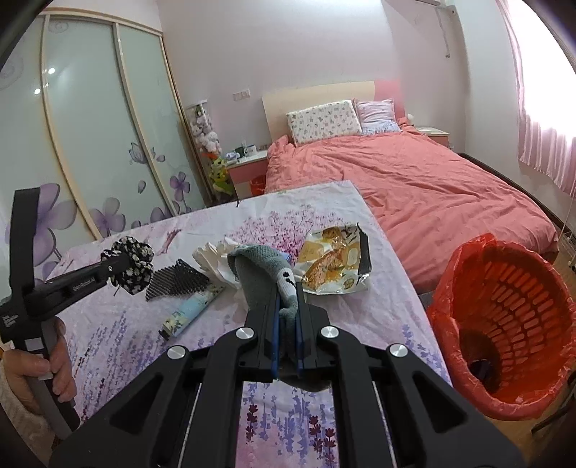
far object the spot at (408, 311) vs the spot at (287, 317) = spot at (408, 311)
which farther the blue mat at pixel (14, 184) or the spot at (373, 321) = no blue mat visible
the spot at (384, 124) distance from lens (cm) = 181
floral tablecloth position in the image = (118, 324)
